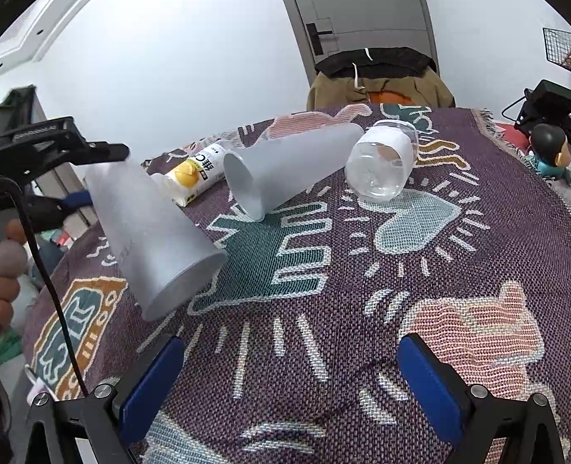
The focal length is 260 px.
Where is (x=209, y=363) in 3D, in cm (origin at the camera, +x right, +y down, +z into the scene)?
(-5.9, 9.8, 17.0)

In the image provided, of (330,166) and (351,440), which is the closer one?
(351,440)

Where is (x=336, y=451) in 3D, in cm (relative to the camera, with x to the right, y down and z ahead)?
(2.8, 12.0, 10.2)

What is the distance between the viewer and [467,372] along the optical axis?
4.25 inches

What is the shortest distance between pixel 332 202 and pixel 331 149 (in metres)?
0.07

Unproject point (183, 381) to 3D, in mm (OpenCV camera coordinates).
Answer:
(-79, 111, 160)

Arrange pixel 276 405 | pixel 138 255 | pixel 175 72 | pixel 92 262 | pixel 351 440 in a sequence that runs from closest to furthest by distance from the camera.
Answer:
pixel 351 440 < pixel 276 405 < pixel 138 255 < pixel 92 262 < pixel 175 72

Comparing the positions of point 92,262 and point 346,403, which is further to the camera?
point 92,262

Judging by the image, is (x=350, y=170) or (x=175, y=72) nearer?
(x=350, y=170)

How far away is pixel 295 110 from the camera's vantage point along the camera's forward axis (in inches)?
65.56

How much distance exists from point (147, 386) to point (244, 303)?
139 mm

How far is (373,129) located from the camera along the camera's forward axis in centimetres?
26.8

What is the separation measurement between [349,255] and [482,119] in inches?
17.40

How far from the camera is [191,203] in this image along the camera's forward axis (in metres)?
0.39

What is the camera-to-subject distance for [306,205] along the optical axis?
0.30m

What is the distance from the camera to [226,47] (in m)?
1.40

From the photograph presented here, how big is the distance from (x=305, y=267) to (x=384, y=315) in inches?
3.36

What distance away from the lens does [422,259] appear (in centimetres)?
19.0

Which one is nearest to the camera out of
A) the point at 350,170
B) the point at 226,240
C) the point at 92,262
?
the point at 350,170

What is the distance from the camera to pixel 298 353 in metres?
0.16

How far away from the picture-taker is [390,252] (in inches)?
8.08

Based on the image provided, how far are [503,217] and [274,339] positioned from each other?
248 mm

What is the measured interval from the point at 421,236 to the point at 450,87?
1608 mm
